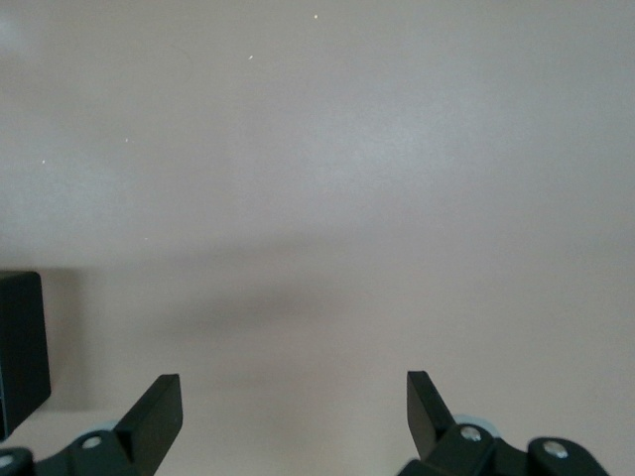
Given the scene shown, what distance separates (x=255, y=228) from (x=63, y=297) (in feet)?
1.145

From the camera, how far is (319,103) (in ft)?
1.907

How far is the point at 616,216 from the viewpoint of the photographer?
59.0 centimetres

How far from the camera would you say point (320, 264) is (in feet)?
2.023

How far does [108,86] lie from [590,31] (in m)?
0.724

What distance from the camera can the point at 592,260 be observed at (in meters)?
0.601

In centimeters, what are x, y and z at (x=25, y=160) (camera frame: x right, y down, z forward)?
(-47.2, -12.7, 60.8)

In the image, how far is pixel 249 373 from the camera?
2.122 ft

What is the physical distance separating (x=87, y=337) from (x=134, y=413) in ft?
2.088

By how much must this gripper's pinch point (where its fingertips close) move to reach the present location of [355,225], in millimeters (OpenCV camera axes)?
(67, -82, 442)

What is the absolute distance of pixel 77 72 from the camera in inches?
23.08

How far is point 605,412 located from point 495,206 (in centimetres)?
39.8

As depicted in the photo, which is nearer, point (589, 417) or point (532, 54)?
point (532, 54)

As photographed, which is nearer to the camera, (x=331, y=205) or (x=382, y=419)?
(x=331, y=205)

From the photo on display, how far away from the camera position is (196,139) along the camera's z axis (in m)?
0.595

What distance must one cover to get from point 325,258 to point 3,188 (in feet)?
1.752

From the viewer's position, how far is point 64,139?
0.602 meters

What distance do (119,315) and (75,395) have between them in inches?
6.72

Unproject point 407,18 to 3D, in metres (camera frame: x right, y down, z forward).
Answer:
(0.128, -0.325, 0.560)

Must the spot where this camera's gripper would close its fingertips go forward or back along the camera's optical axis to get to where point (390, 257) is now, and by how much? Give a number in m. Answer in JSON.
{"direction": "forward", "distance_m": 0.448}

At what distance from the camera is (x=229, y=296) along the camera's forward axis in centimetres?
62.9

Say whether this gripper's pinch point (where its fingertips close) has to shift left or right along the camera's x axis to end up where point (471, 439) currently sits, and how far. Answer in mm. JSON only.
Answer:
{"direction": "right", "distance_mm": 51}

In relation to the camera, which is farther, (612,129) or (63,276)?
(63,276)

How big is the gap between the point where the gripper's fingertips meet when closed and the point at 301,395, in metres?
0.527

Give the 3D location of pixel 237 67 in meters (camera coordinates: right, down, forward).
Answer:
(-0.125, -0.260, 0.578)
